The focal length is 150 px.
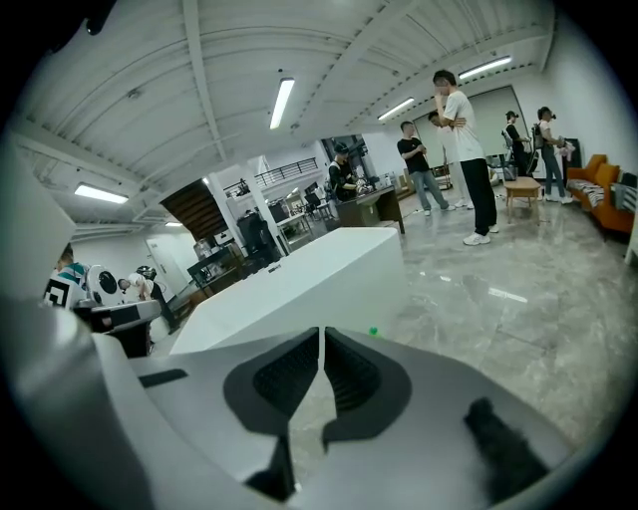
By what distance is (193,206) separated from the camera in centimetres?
353.5

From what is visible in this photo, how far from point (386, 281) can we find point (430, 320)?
41.9cm

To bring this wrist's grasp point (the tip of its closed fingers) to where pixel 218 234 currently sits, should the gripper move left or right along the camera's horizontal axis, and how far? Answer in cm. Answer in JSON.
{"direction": "left", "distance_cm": 302.8}

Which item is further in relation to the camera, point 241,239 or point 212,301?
point 241,239

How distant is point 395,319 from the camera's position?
37.40 inches

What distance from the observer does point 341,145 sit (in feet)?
6.292

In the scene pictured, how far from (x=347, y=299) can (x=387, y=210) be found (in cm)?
190.8

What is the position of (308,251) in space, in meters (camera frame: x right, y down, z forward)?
(-0.110, -0.024, 1.206)

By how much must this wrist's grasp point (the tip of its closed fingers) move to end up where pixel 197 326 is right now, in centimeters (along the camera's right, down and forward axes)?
(-74.8, 38.3, 60.3)

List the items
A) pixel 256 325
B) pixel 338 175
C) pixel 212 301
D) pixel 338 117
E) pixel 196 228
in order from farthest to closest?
1. pixel 196 228
2. pixel 338 117
3. pixel 338 175
4. pixel 212 301
5. pixel 256 325

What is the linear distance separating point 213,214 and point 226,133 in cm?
268.1

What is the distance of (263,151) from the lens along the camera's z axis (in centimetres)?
328.0

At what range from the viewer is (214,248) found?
386.0cm

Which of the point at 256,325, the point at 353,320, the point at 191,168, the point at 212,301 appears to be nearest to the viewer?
the point at 256,325

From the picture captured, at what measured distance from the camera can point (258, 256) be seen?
3518 mm

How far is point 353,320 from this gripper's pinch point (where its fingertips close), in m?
0.764

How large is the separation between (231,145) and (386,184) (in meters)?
3.440

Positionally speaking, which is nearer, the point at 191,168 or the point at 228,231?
the point at 191,168

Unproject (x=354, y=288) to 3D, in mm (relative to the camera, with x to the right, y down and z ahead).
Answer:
(163, 172, 744)

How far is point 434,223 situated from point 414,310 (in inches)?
71.39

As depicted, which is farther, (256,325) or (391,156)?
(391,156)

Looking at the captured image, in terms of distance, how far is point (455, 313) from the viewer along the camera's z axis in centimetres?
75.1

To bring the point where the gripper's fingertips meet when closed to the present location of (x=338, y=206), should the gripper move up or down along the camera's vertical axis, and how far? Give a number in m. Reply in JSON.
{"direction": "up", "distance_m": 0.704}

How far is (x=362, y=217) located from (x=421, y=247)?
2.646 feet

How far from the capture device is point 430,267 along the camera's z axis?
4.103 feet

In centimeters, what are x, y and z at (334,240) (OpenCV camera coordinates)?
(9.6, -11.0, 117.1)

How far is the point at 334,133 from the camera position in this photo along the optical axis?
3878 millimetres
